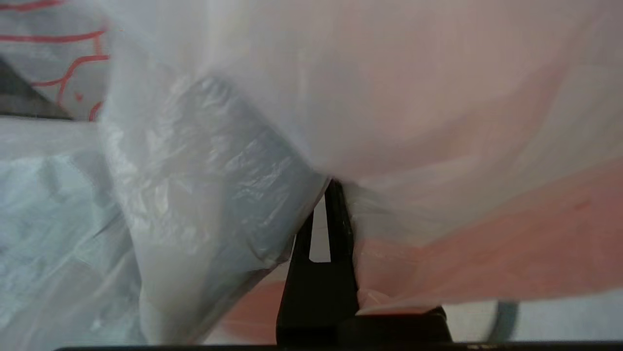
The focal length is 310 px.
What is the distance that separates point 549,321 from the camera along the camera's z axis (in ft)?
1.041

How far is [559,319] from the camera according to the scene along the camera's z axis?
12.49 inches
